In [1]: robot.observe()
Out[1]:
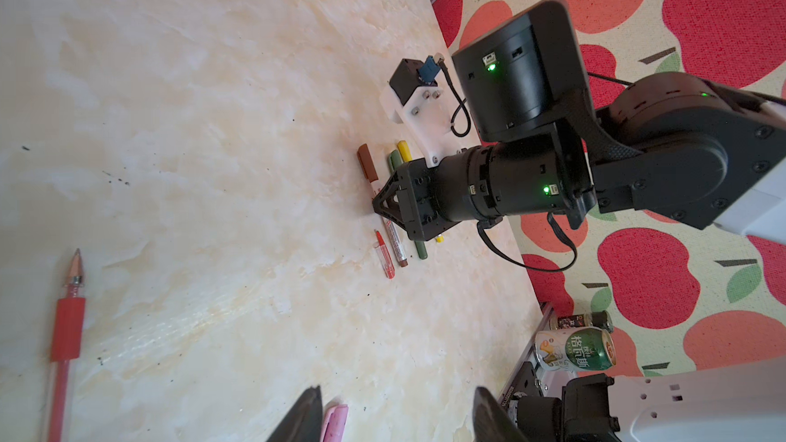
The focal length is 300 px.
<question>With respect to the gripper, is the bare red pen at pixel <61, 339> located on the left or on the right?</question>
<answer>left</answer>
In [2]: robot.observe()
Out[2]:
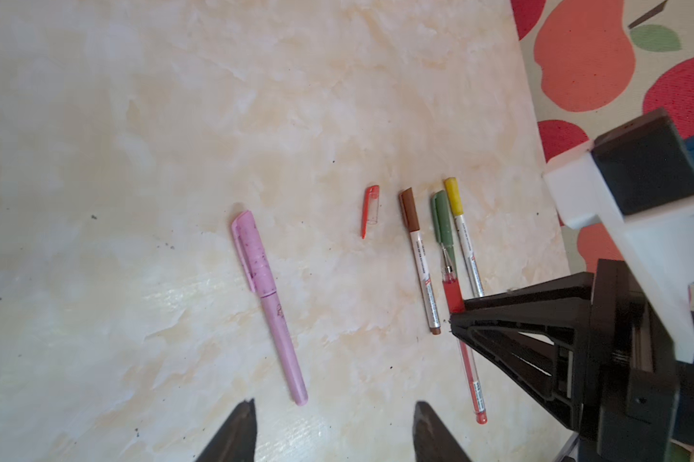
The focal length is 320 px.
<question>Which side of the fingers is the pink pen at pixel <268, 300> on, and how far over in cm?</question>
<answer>left: 4.4 cm</answer>
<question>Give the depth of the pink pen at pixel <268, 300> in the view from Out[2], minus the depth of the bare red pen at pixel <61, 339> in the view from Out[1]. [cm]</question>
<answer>7.6 cm</answer>
